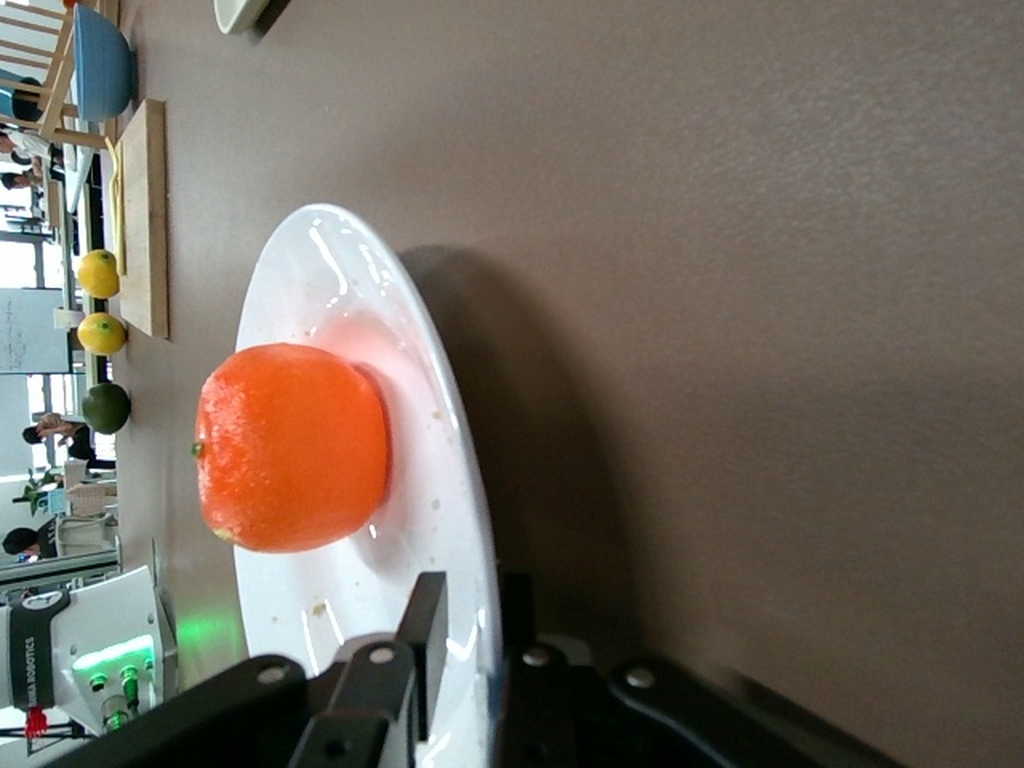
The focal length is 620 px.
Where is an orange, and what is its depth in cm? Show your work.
Location: (290, 448)
Edges: (291, 344), (291, 551)
Span in pixels = 551 - 344 = 207 px
Physical span ≈ 6.7 cm
Distance from the camera = focal length * physical span / span in pixels = 620 * 6.7 / 207 = 20.1 cm
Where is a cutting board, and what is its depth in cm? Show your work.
Location: (140, 148)
Edges: (140, 106), (144, 332)
Span in pixels = sqrt((144 - 140)^2 + (332 - 106)^2) = 226 px
Physical span ≈ 23.7 cm
Distance from the camera = focal length * physical span / span in pixels = 620 * 23.7 / 226 = 65.0 cm
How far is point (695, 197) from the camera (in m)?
0.123
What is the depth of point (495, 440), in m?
0.179
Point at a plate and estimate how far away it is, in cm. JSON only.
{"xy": [328, 287], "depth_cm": 21.4}
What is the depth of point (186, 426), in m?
0.590
